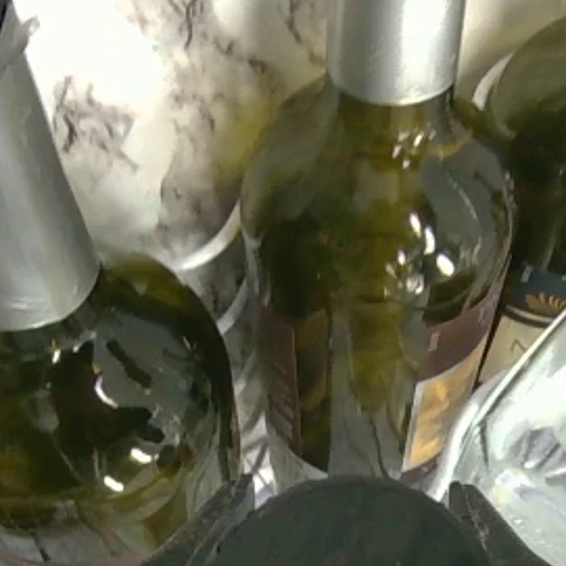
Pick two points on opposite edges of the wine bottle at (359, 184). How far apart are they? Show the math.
True size ≈ 6.8 cm
Edges: (242, 190), (509, 177)
Size in the image = sqrt((509 - 242)^2 + (190 - 177)^2) = 267 px
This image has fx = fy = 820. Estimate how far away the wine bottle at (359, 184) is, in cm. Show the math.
Depth = focal length * true size / size in the image = 820 * 6.8 / 267 = 20.9 cm
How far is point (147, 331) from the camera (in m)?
0.17
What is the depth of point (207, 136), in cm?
22.3
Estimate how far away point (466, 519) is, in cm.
12.0
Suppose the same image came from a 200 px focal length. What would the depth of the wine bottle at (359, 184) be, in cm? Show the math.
Depth = focal length * true size / size in the image = 200 * 6.8 / 267 = 5.1 cm
